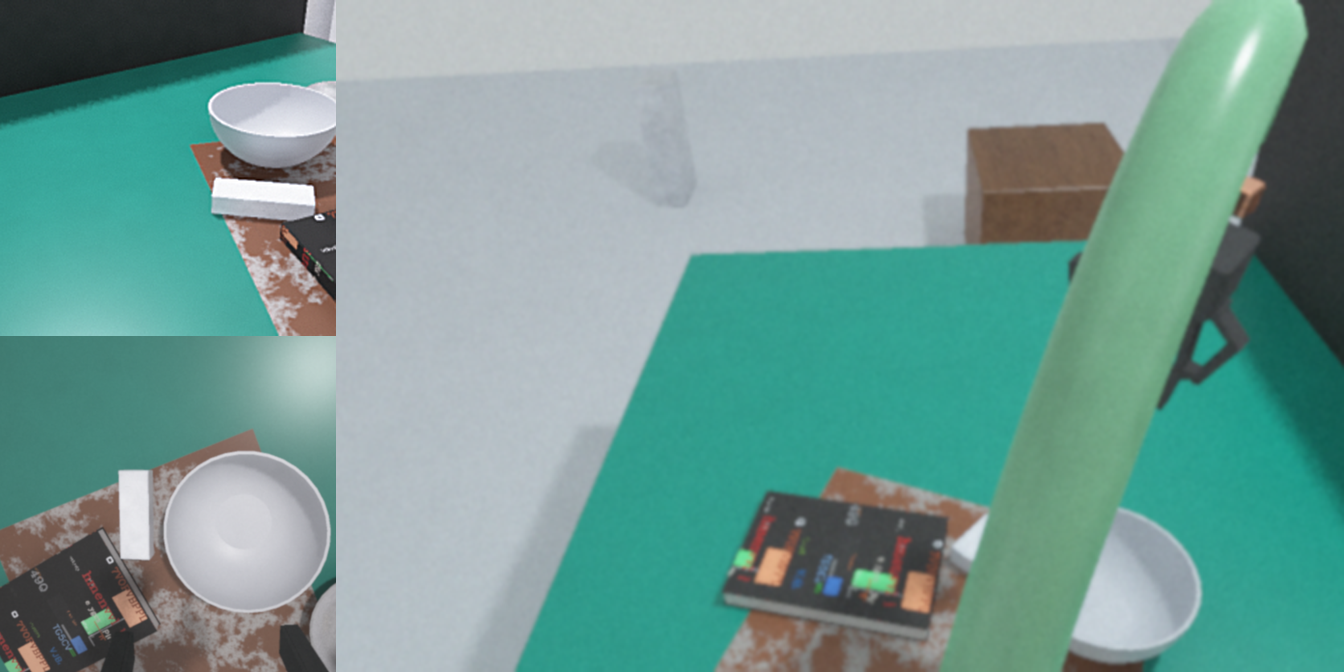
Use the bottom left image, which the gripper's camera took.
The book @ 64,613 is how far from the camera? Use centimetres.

48.1 centimetres.

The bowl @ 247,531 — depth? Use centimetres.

43.3 centimetres.

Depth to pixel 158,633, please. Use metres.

0.480 metres.

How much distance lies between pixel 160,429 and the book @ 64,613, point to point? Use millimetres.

280 millimetres.

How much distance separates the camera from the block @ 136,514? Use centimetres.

43.6 centimetres.

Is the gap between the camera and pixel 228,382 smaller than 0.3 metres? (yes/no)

No.

